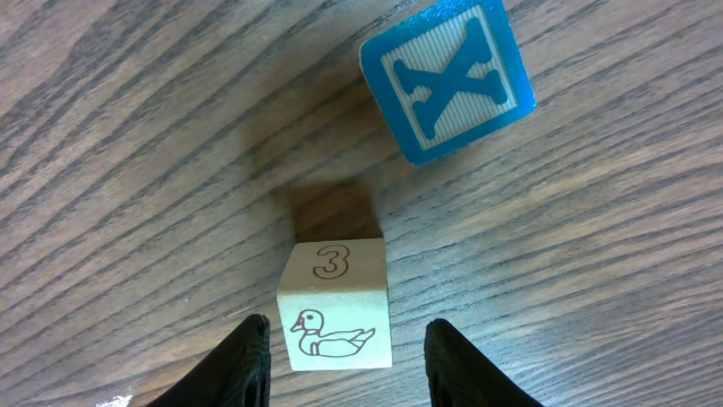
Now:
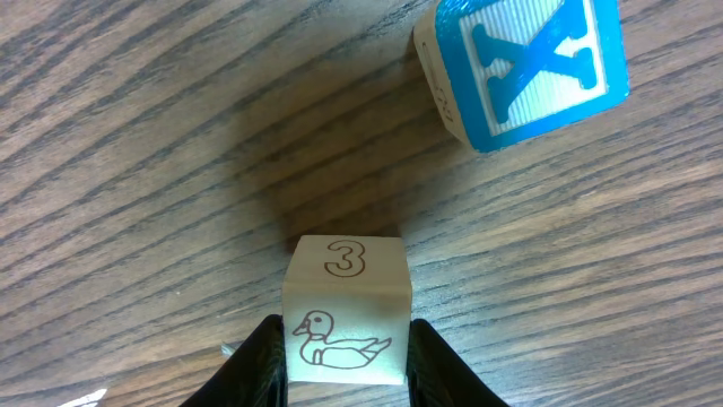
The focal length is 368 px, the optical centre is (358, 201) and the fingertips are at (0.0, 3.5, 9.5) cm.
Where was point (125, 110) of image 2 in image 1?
[124, 147]
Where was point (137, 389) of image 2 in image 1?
[161, 386]
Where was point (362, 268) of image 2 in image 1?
[345, 269]
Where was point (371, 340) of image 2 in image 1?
[357, 331]
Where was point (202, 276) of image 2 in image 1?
[205, 284]
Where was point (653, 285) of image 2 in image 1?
[612, 262]
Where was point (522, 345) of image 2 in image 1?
[498, 325]
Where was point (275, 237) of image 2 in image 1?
[264, 245]
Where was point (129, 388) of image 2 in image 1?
[154, 385]
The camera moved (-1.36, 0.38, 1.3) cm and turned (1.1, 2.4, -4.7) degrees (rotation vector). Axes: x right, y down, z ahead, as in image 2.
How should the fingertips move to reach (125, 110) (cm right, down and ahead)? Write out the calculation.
Same point in image 1: (124, 147)
Lens distortion: small
Corrected for the turn = (124, 147) rotated by (-1.1, -2.4, 4.7) degrees = (108, 133)
Parallax in y = 133 - 110 = 23 px
Pixels from centre = 133 - 201 = -68 px
Depth = (focal length * move down - pixels from centre * move ahead) / parallax = (368 * 0.38 - (-68) * 1.3) / 23 = (139.84 - (-88.4)) / 23 = 228.24 / 23 = 9.9 cm
Right of the camera = (x - centre x) * depth / focal length = (125 - 358) * 9.9 / 368 = -6.3 cm
Down from the camera = (y - centre y) * depth / focal length = (110 - 201) * 9.9 / 368 = -2.4 cm
From the fingertips = (right, down, depth) - fingertips = (-6.3, -2.4, 9.9) - (0.0, 3.5, 9.5) = (-6.3, -5.9, 0.4) cm
If I closed now, would that point be between the fingertips? no
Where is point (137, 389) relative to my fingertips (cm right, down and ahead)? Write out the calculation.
Same point in image 1: (161, 386)
Lens distortion: small
Corrected for the turn = (161, 386) rotated by (-1.1, -2.4, 4.7) degrees = (123, 382)
Parallax in x = 123 - 137 = -14 px
Pixels from centre = 123 - 358 = -235 px
Depth = (focal length * move right - pixels from centre * move ahead) / parallax = (368 * (-1.36) - (-235) * 1.3) / (-14) = (-500.48 - (-305.5)) / (-14) = -194.98 / (-14) = 13.9 cm
Right of the camera ~ -8.5 cm
Down from the camera ~ 7.2 cm
From the fingertips = (right, down, depth) - fingertips = (-8.5, 7.2, 13.9) - (0.0, 3.5, 9.5) = (-8.5, 3.7, 4.4) cm
If I closed now, would that point be between the fingertips? no
